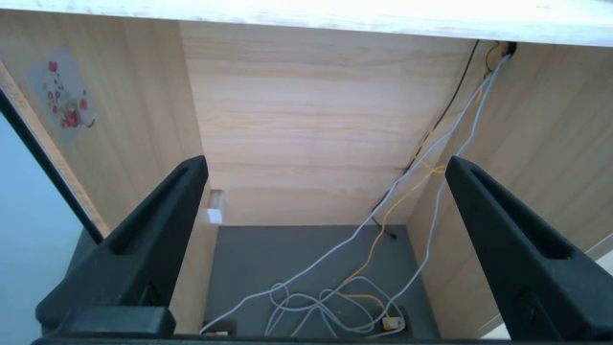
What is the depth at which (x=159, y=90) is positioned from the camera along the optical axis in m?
0.568

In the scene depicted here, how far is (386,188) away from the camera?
1121mm

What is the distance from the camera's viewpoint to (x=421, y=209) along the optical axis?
1140mm

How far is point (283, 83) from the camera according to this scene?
79.9 cm

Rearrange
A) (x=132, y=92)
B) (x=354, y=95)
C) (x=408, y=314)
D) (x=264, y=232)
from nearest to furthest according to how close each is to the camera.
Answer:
1. (x=132, y=92)
2. (x=354, y=95)
3. (x=408, y=314)
4. (x=264, y=232)

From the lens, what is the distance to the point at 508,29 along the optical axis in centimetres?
22.7

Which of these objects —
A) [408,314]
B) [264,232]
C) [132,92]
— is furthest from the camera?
[264,232]

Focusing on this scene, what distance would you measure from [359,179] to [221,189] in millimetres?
454

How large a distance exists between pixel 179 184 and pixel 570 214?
73.2 cm

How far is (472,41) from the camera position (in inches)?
30.00

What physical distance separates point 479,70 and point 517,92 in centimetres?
11.6

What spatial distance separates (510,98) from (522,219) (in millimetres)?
788

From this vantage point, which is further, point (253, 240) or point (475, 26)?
point (253, 240)

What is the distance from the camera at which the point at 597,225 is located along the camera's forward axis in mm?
559

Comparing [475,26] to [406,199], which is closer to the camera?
[475,26]

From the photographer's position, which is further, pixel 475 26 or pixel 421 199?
pixel 421 199

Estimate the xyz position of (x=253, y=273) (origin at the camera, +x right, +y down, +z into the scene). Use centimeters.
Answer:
(-17.9, 30.9, 109.6)

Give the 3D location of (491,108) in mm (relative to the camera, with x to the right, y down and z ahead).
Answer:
(461, -184, 802)

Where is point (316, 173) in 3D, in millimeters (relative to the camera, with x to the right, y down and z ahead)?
(33, -26, 1039)

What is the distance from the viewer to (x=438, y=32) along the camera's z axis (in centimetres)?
22.6

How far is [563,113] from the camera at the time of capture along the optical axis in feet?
2.024

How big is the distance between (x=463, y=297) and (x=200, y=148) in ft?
2.786

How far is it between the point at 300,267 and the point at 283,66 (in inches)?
26.60
